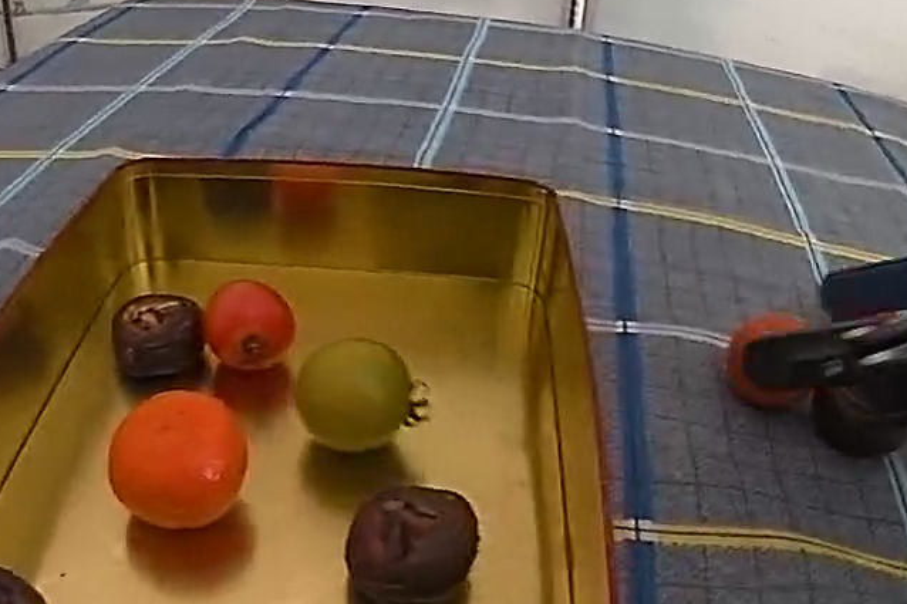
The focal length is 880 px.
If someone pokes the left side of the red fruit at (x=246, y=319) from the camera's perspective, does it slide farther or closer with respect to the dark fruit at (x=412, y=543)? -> closer
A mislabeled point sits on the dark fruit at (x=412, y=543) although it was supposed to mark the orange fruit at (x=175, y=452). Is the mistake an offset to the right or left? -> right
